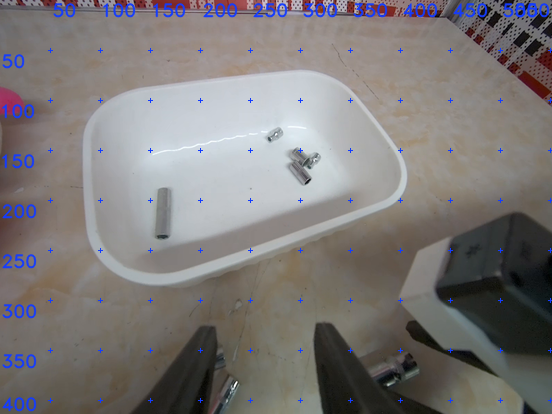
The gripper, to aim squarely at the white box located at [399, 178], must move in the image up.
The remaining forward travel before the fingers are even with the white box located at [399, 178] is 0.122 meters.
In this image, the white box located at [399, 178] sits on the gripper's right.
